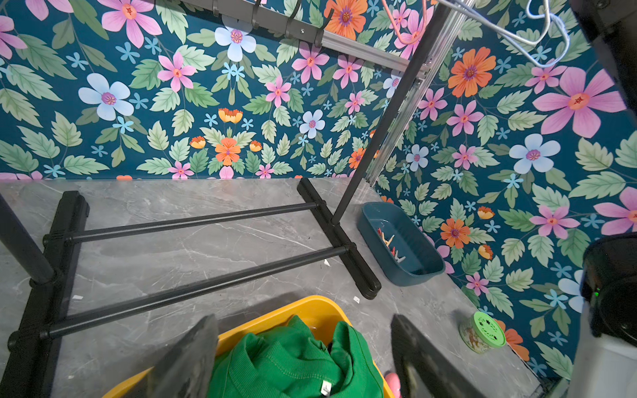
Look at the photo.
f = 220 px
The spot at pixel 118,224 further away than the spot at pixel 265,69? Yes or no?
no
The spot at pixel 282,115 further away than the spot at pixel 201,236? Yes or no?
yes
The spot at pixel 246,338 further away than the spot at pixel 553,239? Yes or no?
no
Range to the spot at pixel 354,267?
54.7 centimeters
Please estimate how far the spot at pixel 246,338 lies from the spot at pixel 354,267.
32.1 centimeters
